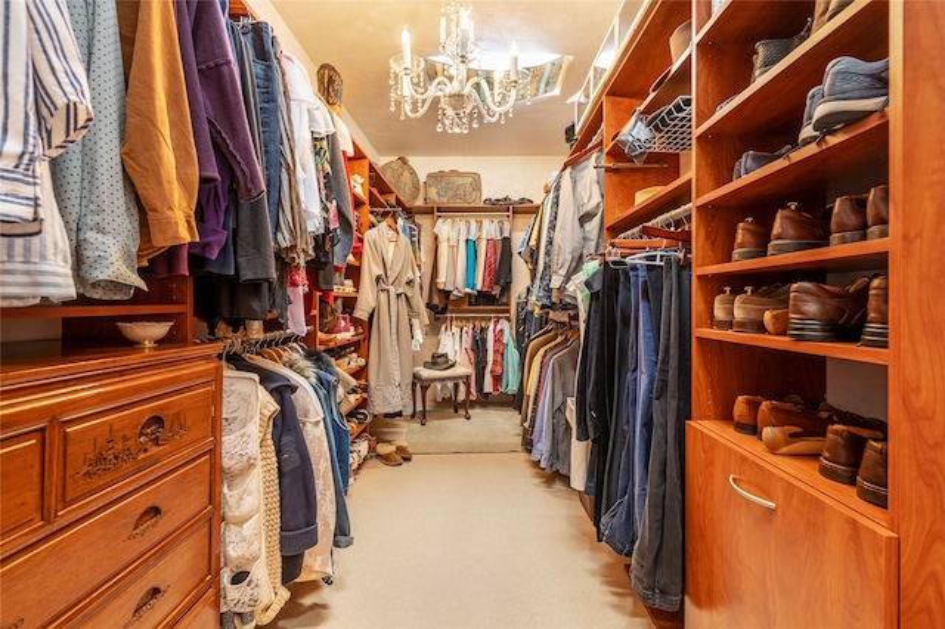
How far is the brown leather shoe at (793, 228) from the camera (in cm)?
92.5
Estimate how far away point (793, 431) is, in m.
0.966
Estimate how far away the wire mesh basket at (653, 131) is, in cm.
151.3
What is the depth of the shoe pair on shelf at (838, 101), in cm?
70.4
